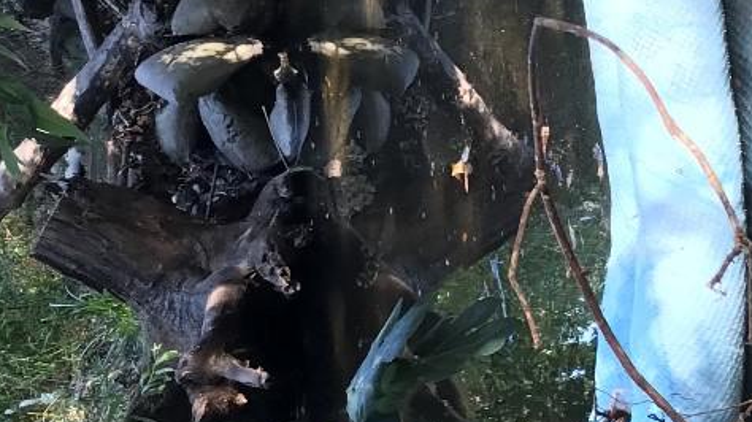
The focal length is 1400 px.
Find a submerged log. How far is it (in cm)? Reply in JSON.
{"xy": [143, 7], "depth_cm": 319.5}
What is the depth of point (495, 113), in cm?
271.2
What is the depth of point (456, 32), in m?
2.816
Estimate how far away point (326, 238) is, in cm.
292.3
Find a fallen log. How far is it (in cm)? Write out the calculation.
Pixel: (178, 270)
Edge pixels: (49, 221), (291, 292)
Apparent span = sqrt((291 - 49)^2 + (292 - 221)^2) = 252 px
Physical span ≈ 50.3 cm
Depth = focal length * physical span / apparent span = 1400 * 50.3 / 252 = 279.4 cm
